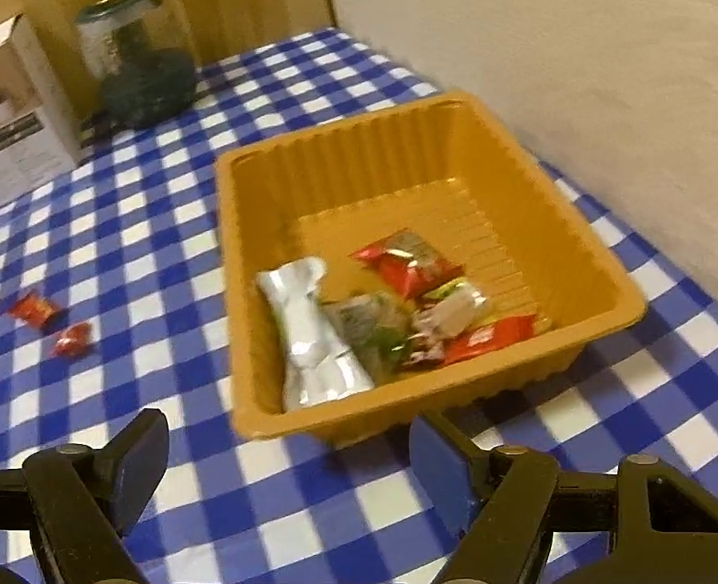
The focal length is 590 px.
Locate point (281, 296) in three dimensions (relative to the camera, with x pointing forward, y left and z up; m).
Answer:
(0.352, 0.046, -0.003)

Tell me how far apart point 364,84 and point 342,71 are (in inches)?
2.12

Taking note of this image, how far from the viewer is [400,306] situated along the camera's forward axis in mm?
371

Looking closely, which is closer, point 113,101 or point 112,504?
point 112,504

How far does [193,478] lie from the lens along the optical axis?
321mm

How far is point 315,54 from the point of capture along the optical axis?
722 millimetres

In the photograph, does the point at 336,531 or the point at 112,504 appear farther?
the point at 336,531

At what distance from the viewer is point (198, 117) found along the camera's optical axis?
2.144 ft

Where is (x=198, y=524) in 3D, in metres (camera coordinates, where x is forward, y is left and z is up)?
(0.299, 0.084, -0.127)

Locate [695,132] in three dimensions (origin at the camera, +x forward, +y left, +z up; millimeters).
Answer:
(310, -204, 93)

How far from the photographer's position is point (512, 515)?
0.248 ft

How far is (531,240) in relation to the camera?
0.375 m

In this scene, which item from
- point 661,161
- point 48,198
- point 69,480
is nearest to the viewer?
point 69,480

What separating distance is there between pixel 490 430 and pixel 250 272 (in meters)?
0.170

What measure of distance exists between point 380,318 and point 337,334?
0.132ft

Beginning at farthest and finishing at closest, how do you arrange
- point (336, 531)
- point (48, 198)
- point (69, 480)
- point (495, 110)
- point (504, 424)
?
point (48, 198), point (495, 110), point (504, 424), point (336, 531), point (69, 480)

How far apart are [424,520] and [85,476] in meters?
0.227

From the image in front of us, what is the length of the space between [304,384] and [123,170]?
1.327 feet

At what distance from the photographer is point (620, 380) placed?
31.9cm

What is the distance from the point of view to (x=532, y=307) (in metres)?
0.370

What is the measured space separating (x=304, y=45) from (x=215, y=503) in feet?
2.061

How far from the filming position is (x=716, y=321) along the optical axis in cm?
33.0

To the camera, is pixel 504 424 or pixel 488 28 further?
pixel 488 28
